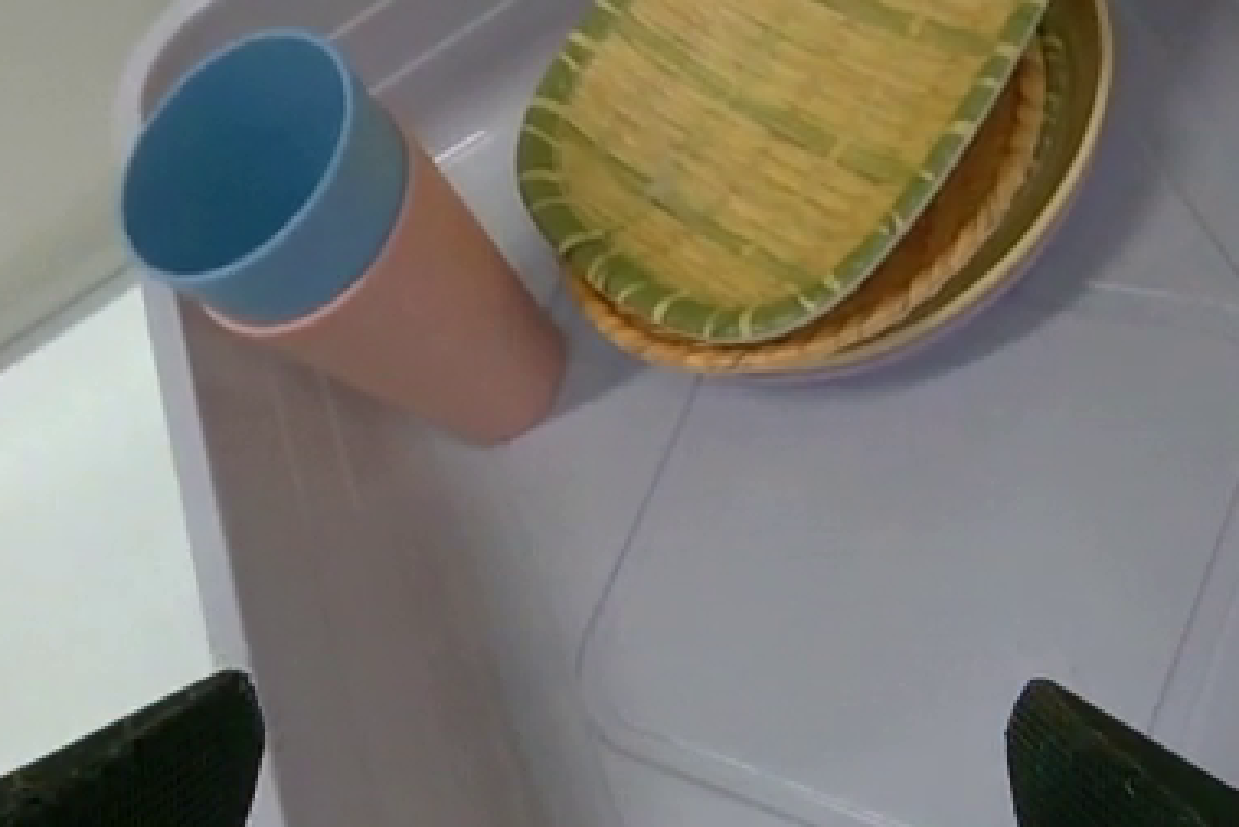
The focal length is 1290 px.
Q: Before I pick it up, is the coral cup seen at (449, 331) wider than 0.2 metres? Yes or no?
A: No.
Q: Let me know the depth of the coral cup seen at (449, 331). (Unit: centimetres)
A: About 42.7 centimetres.
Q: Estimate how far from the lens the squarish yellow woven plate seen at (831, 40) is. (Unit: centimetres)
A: About 44.3 centimetres.
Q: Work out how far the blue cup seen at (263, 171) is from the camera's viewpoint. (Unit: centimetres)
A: About 41.9 centimetres.
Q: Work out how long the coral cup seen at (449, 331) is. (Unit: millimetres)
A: About 163 millimetres.
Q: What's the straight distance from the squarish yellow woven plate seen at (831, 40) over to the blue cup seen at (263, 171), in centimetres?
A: About 19.8 centimetres.
